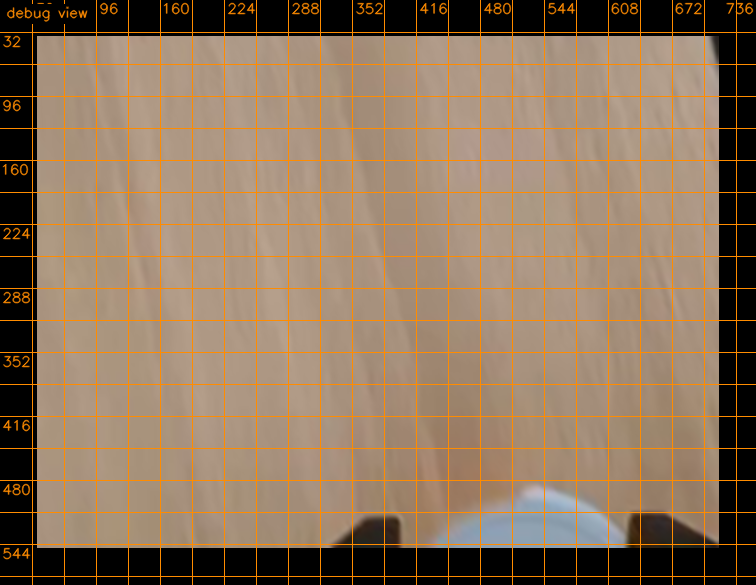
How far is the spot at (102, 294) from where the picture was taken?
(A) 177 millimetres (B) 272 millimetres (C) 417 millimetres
(A)
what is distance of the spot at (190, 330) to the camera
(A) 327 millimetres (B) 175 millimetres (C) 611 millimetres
(B)
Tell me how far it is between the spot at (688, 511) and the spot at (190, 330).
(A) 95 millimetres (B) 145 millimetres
(A)
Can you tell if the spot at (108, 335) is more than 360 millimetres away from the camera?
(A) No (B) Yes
(A)
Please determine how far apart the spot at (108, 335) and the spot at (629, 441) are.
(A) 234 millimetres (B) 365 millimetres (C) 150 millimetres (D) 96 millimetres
(D)
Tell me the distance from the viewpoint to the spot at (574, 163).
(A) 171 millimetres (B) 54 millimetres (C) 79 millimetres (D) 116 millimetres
(A)
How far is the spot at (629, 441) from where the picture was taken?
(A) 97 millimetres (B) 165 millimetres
(B)
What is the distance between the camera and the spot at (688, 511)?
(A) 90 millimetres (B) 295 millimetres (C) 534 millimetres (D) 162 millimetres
(D)
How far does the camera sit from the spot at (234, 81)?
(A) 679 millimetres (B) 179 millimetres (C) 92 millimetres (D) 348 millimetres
(B)
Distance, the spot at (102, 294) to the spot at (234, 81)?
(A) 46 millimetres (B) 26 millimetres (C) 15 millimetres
(A)
